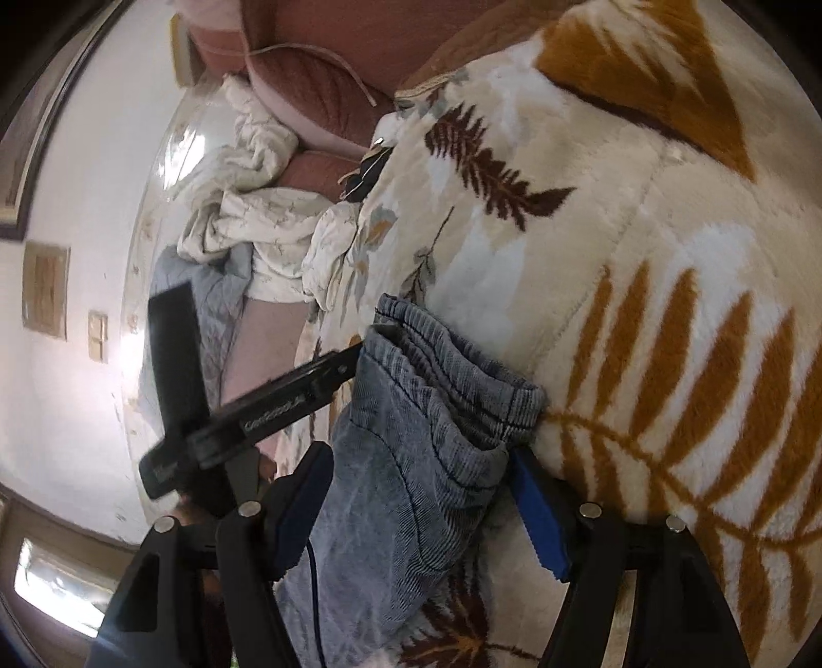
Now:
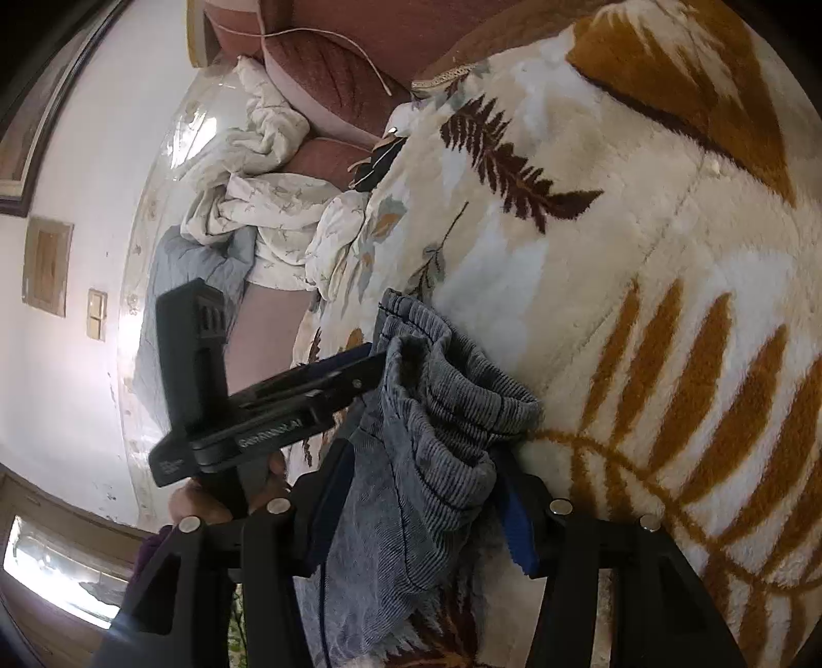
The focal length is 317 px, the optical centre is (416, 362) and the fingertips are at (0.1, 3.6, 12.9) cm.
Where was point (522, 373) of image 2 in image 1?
[509, 361]
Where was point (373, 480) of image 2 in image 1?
[379, 472]
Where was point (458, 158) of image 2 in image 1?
[442, 164]
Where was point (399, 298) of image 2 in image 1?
[394, 302]
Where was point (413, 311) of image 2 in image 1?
[408, 314]
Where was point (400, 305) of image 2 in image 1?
[396, 309]
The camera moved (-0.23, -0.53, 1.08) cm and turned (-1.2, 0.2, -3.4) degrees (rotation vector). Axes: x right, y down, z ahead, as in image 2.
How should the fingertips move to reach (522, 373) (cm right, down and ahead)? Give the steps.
Same point in image 1: (509, 361)
Lens distortion: too large to triangulate
Depth: about 12.3 cm
Right of the camera: about 4.3 cm
Down from the camera: about 0.5 cm
Offset = (right, down, depth) - fingertips = (4.3, 0.5, 12.3) - (0.1, 3.6, 12.9) = (4.2, -3.1, -0.6) cm
Between the fingers? no
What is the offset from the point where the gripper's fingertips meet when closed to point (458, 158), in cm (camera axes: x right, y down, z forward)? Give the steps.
Same point in image 1: (442, 164)
Lens distortion: too large to triangulate
Depth: about 21.9 cm
Right of the camera: about 3.4 cm
Down from the camera: about -16.8 cm
Offset = (right, down, depth) - fingertips = (3.4, -16.8, 21.9) - (0.1, 3.6, 12.9) = (3.3, -20.4, 9.0) cm
Between the fingers? no
